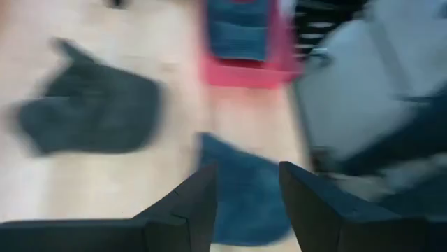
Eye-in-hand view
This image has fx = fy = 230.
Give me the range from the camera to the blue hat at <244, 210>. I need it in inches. 12.4 inches
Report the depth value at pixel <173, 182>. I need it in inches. 14.0 inches
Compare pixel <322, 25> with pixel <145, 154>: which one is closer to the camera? pixel <145, 154>
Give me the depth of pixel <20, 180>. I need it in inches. 12.1 inches
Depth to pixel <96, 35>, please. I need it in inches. 16.8 inches
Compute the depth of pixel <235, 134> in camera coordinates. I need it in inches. 16.3 inches
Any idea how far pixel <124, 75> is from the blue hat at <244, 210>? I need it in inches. 11.2 inches
